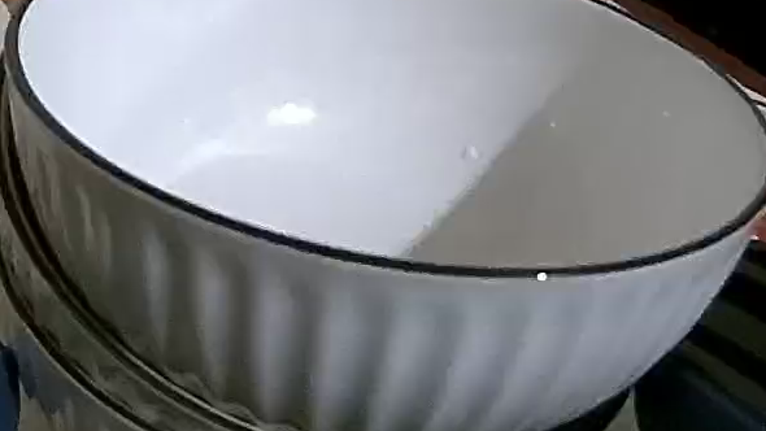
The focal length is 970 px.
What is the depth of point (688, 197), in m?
0.158
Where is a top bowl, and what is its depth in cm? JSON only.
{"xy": [399, 197], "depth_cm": 19.7}
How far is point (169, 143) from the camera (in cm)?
18.2
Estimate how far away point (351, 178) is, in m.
0.197
